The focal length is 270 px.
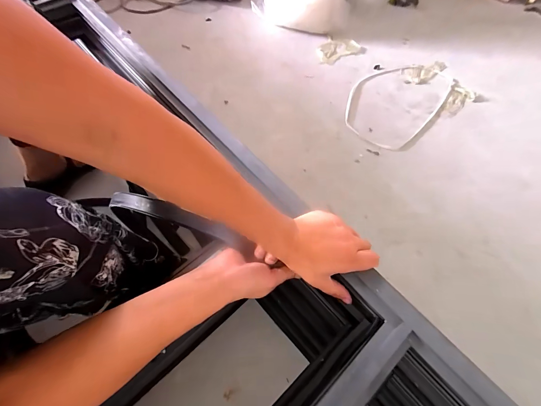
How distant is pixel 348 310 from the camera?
39.5cm

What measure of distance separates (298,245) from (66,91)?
0.266 meters

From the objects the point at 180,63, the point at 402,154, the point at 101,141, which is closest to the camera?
the point at 101,141

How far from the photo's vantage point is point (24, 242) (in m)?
0.216

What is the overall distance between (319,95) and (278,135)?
0.265 m

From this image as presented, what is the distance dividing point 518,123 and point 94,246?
1448 mm

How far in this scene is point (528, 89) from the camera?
3.784 ft

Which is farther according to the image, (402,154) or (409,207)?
(402,154)

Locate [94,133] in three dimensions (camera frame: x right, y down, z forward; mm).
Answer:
(-129, -51, 200)

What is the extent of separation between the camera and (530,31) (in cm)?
135.3

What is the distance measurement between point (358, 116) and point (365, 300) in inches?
32.52

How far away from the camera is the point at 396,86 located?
113.2 cm

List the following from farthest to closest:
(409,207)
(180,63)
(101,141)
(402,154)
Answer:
(180,63) → (402,154) → (409,207) → (101,141)

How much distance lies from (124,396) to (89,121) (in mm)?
547

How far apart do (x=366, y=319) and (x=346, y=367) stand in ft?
0.262

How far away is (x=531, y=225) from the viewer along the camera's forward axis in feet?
2.761

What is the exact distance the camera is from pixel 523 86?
3.818ft

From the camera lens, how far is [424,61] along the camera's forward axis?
1.206m

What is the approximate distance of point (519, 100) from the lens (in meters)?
1.130

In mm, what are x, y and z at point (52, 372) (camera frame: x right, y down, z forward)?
(-200, 155, 250)

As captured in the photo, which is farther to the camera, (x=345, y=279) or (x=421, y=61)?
(x=421, y=61)

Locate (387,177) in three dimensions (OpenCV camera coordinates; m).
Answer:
(0.390, -0.086, 0.912)
